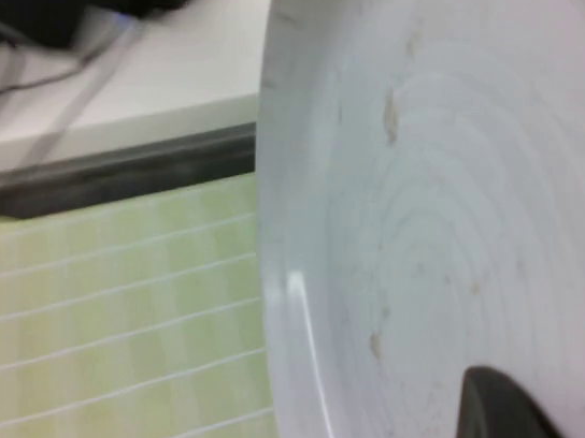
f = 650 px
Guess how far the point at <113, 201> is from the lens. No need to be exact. About 61 centimeters.
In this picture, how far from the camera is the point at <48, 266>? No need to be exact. About 53 centimeters.
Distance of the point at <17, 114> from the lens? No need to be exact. About 65 centimeters.
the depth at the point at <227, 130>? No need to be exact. About 67 centimeters.
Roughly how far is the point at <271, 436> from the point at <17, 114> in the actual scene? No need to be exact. About 43 centimeters.
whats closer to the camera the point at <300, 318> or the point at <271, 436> The point at <300, 318>.
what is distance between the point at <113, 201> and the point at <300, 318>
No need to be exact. About 43 centimeters.
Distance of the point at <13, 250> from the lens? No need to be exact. About 55 centimeters.
